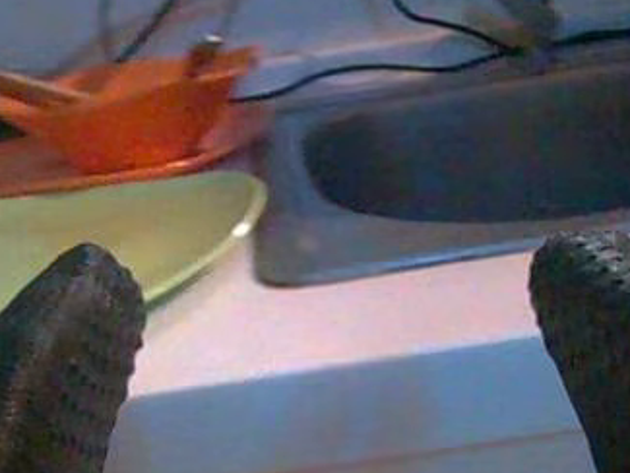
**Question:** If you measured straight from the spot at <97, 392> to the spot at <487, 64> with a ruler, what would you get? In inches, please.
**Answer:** The spot at <97, 392> and the spot at <487, 64> are 26.8 in apart.

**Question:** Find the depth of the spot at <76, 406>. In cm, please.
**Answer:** The depth of the spot at <76, 406> is 8.1 cm.

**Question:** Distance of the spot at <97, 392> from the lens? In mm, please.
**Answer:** Relative to the camera, the spot at <97, 392> sits at a depth of 89 mm.

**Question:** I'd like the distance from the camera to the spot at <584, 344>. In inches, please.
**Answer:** Measured from the camera, the spot at <584, 344> is 3.7 in away.

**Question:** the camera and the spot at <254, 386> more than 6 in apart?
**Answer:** yes

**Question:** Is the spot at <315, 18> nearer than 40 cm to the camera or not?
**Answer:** no

